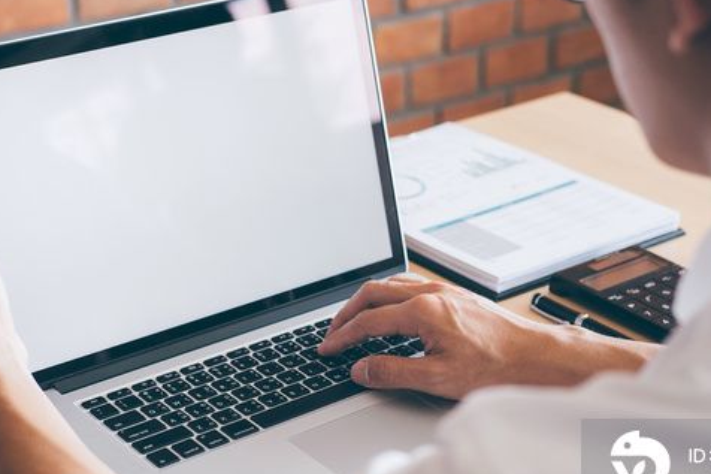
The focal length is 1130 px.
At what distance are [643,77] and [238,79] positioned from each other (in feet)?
1.64

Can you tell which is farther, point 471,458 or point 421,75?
point 421,75

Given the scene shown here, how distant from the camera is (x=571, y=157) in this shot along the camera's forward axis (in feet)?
4.67

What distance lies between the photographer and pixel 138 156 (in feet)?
3.19

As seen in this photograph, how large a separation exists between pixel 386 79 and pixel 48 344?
1.29 meters

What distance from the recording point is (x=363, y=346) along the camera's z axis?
0.99 meters

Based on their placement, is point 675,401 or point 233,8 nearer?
point 675,401

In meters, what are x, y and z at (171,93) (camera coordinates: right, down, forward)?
(-0.16, -0.12, 0.98)

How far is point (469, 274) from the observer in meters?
1.12

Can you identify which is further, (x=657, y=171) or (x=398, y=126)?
(x=398, y=126)

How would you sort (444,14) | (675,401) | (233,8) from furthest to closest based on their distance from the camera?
(444,14) > (233,8) > (675,401)

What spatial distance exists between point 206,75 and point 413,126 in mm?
1236

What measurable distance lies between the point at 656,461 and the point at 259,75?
62cm

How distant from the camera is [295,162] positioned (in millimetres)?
1055

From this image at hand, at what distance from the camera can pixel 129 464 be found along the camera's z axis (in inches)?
32.5

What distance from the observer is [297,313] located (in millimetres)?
1046

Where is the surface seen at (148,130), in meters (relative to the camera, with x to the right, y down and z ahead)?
(-0.18, -0.09, 0.98)

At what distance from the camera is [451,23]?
218 cm

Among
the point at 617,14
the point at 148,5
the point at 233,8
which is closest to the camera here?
the point at 617,14

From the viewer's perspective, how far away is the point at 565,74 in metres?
2.40

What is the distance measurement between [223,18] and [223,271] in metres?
0.23

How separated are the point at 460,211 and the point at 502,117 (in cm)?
36

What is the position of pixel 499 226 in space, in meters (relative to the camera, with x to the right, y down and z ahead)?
(0.15, -0.01, 1.19)
